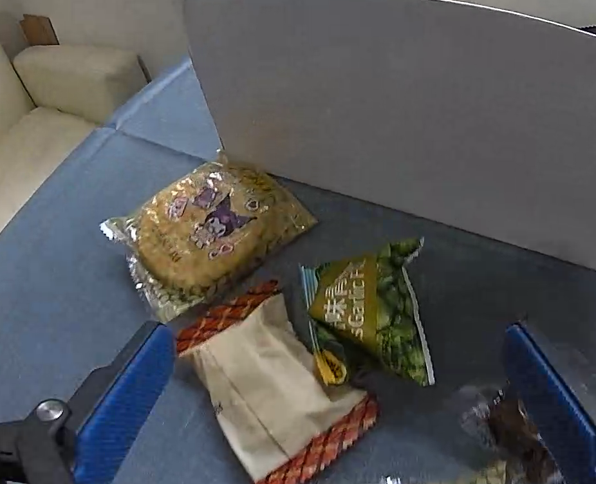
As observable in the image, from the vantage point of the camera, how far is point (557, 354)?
0.254 feet

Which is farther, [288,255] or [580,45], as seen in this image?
[288,255]

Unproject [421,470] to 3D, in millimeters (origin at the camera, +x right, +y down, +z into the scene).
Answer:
(47, 93, 134)

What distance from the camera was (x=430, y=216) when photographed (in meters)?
0.199

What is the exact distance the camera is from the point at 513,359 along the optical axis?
3.60 inches

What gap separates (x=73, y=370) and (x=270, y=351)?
12.0 cm

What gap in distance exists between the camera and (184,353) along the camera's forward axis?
0.167 meters

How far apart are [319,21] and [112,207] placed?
188 millimetres

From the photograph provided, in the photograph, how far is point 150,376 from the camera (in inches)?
3.77

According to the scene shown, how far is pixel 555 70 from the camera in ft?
0.342

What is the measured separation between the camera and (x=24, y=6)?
2.686 ft

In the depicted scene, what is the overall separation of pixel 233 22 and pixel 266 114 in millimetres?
54

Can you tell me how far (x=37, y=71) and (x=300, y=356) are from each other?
1.142m

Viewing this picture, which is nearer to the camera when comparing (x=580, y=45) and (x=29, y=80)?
(x=580, y=45)

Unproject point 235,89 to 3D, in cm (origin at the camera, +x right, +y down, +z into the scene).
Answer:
(-3.4, -7.9, 19.5)

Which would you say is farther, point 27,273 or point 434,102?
point 27,273

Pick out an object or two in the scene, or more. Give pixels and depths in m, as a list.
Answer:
- yellow cartoon cracker pack [210, 233]: 0.202 m
- white box [471, 153]: 0.153 m
- green pea packet [374, 311]: 0.146 m
- dark packet [510, 430]: 0.124 m

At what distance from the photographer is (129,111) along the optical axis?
12.67 inches
